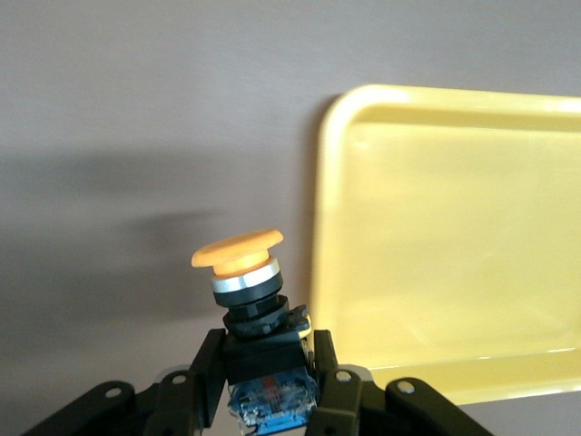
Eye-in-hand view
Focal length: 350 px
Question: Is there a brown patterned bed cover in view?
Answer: no

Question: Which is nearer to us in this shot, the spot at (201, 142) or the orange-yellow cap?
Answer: Measured from the camera, the closer of the spot at (201, 142) and the orange-yellow cap is the orange-yellow cap.

